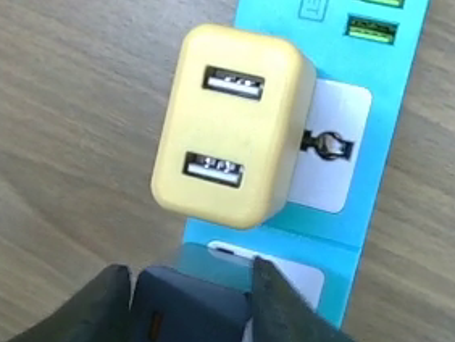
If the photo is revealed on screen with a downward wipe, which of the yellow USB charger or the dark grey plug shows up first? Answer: The yellow USB charger
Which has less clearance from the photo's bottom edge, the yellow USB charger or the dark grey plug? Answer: The dark grey plug
